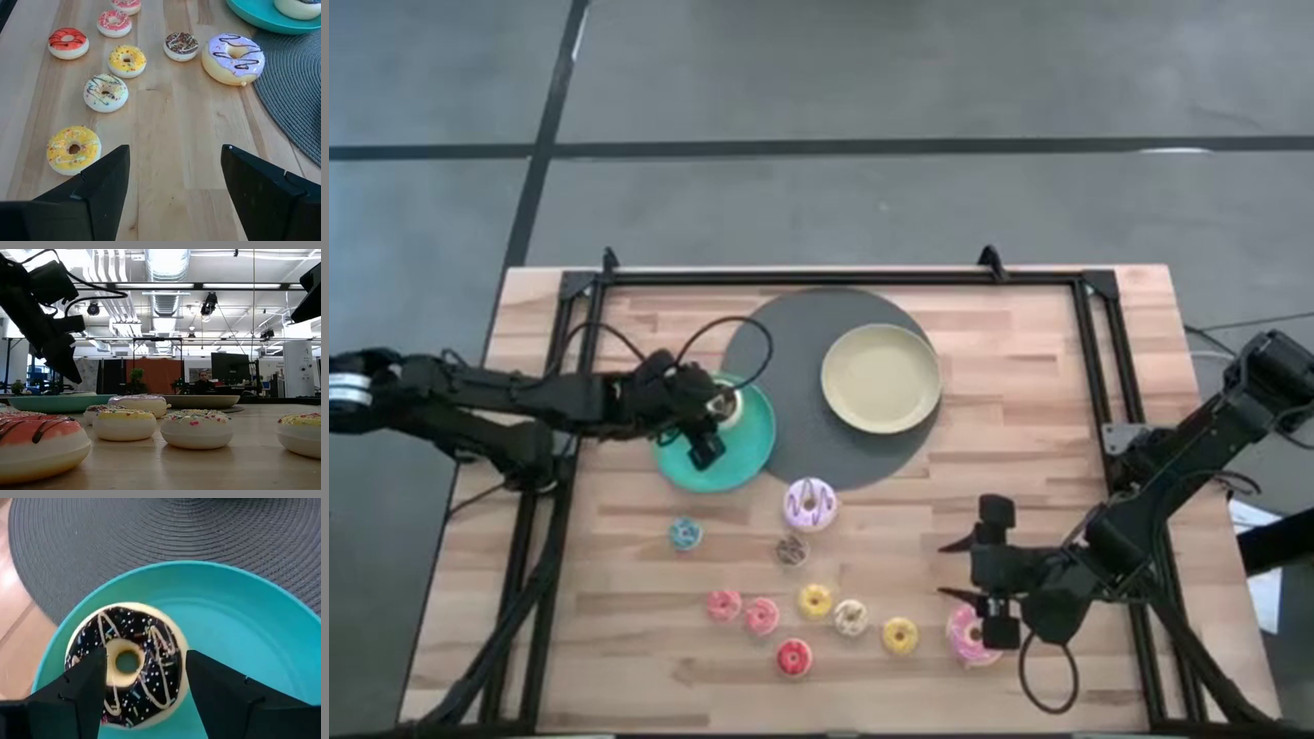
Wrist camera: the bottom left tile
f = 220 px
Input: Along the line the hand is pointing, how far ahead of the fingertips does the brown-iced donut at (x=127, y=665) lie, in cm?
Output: It's 2.9 centimetres.
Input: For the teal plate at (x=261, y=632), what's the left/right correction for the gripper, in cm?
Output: Close to 8.5 centimetres right.
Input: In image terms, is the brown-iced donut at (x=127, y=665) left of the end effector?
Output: yes
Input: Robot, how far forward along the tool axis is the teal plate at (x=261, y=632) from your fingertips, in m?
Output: 0.047 metres or so.
